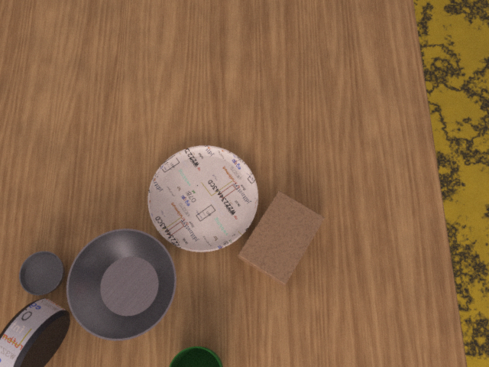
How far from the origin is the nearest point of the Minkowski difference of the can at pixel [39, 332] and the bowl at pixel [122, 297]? 0.4 centimeters
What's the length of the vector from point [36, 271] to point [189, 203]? 20.4 centimeters
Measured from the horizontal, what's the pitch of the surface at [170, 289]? 56 deg
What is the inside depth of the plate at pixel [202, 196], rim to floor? 0.7 centimeters
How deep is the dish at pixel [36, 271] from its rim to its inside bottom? 0.9 centimeters
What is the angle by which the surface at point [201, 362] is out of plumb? 90 deg
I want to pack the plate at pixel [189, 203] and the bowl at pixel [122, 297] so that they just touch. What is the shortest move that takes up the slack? 2.2 centimeters
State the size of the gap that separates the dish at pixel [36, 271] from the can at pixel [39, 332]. 1.8 centimeters
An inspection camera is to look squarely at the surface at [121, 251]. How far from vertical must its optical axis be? 52 deg
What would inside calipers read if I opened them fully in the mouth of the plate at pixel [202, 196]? 13.7 centimeters
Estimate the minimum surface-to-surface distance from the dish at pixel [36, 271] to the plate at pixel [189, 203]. 11.9 centimeters
